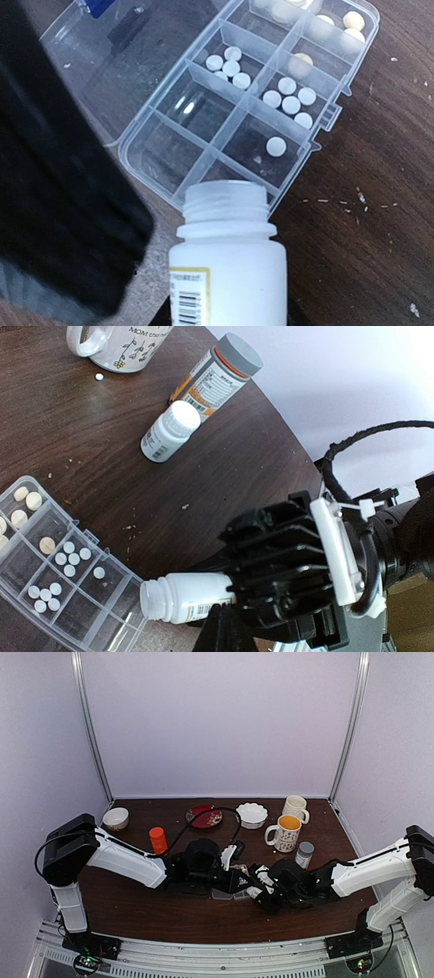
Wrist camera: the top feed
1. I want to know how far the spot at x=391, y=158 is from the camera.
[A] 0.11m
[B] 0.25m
[A]
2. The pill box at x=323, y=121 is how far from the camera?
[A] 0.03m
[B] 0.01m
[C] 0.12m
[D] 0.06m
[C]
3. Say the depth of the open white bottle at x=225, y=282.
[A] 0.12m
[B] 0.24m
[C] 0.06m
[C]
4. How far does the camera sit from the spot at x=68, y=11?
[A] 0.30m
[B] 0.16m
[B]
